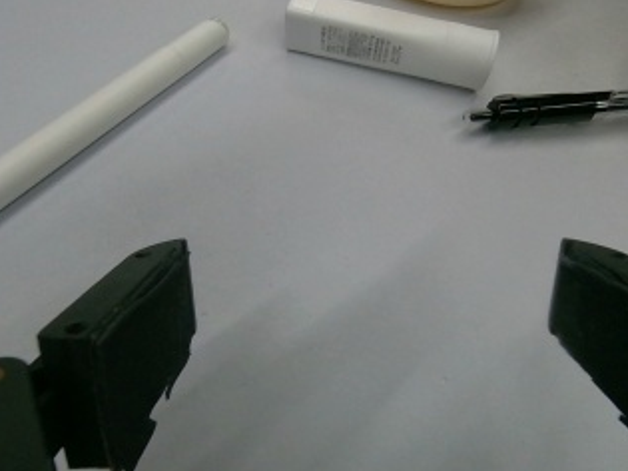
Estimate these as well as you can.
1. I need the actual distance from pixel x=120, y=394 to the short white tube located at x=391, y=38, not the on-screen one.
Somewhere around 6.5 inches.
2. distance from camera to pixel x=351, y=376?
About 4.9 inches from the camera.
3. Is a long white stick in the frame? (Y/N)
Y
